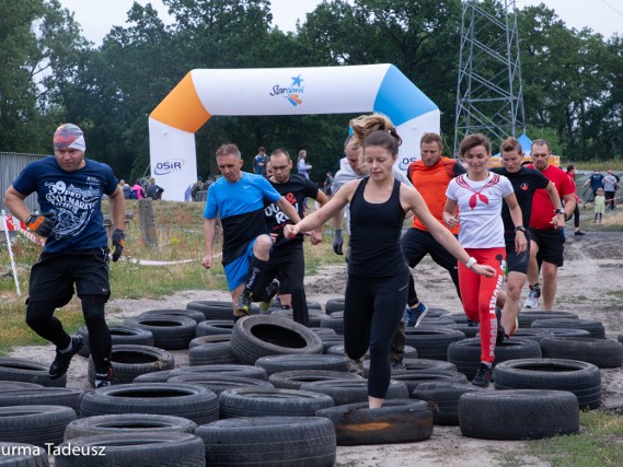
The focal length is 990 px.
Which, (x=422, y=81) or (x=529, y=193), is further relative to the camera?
(x=422, y=81)

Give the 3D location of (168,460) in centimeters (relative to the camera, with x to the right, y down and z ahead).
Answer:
(-69, 110, 481)

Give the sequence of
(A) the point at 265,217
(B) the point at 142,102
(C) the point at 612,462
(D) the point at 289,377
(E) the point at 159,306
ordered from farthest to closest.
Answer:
1. (B) the point at 142,102
2. (E) the point at 159,306
3. (A) the point at 265,217
4. (D) the point at 289,377
5. (C) the point at 612,462

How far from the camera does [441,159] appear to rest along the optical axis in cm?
962

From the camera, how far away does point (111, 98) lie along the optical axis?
74.7 meters

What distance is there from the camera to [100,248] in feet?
24.0

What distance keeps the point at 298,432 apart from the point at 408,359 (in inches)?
115

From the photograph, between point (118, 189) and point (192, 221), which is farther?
point (192, 221)

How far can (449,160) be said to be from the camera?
9.75 m

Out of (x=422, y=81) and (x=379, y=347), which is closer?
(x=379, y=347)

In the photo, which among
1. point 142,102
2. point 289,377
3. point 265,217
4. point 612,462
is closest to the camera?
point 612,462

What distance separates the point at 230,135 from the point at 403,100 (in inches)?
1496

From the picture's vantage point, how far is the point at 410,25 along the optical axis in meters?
69.6

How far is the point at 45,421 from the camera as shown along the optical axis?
5.82m

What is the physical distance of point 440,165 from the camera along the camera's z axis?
958 centimetres

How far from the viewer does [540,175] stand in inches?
377

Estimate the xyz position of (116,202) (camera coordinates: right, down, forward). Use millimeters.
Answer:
(-1518, -239, 7742)

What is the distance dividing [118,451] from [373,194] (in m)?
2.31

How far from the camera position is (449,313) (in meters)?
12.3

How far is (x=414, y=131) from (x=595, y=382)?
21.7 metres

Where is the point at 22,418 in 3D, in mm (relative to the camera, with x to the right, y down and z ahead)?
(-1681, 1076, 5782)

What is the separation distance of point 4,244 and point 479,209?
11.7 meters

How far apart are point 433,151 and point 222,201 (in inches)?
80.0
